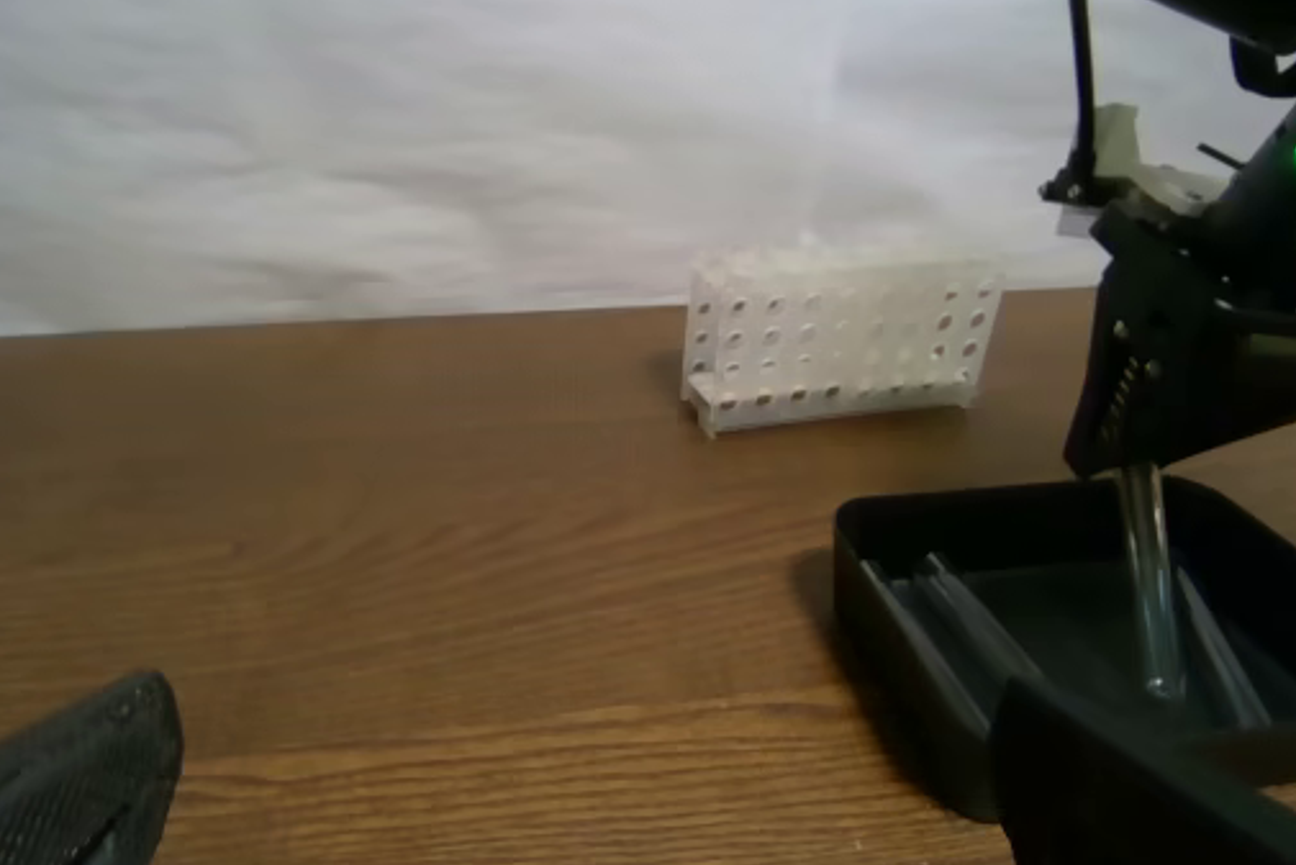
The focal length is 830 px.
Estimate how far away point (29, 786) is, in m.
0.072
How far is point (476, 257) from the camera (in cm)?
60.4
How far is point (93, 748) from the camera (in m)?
0.081
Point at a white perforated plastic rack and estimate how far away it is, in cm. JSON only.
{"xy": [832, 334], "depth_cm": 47.3}
